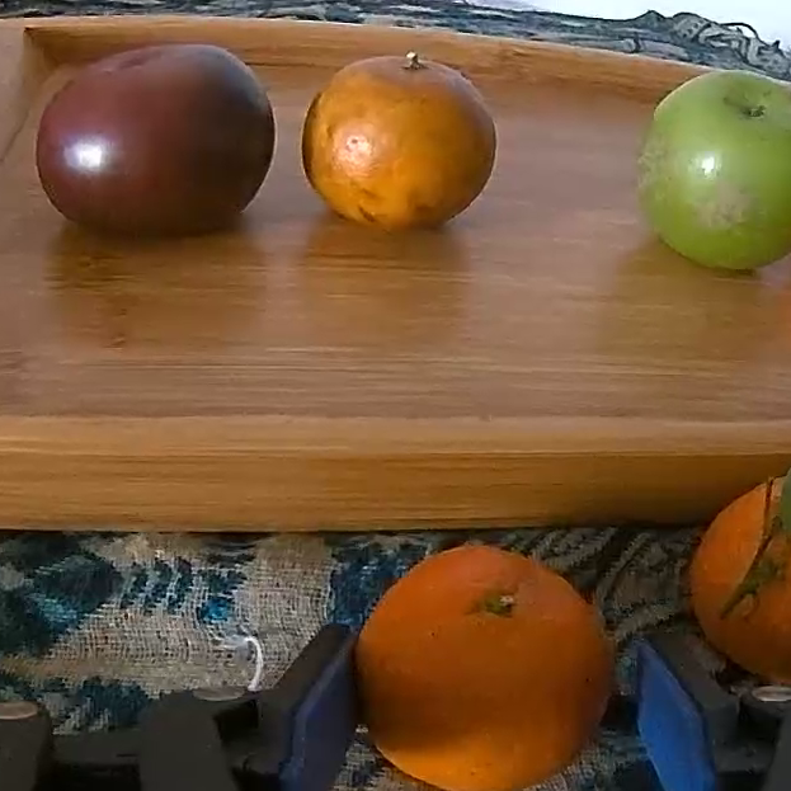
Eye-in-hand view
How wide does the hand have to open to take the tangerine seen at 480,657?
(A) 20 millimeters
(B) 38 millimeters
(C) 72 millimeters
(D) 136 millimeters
(B)
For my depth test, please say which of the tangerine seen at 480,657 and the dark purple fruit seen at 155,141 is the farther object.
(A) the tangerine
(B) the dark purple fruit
(B)
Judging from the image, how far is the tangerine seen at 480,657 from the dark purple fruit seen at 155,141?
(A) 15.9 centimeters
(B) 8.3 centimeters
(A)
